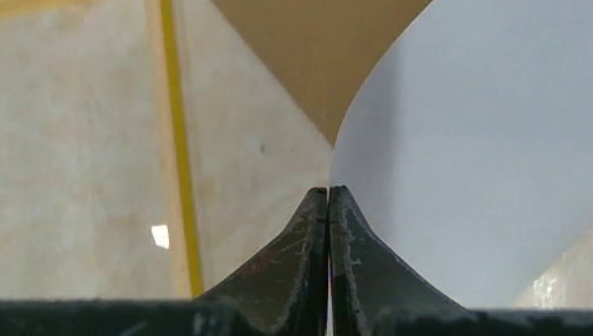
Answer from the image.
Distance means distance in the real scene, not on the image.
d(point x=357, y=82, point x=353, y=255): 34.9 centimeters
depth of point x=131, y=67: 48.2 centimeters
point x=353, y=255 camera range: 9.5 centimeters
estimated 3D distance, point x=292, y=32 to point x=552, y=285: 28.5 centimeters
viewer distance to point x=291, y=105: 44.6 centimeters
straight-line distance point x=131, y=67 to point x=252, y=209: 16.7 centimeters
viewer distance to point x=357, y=82: 43.2 centimeters
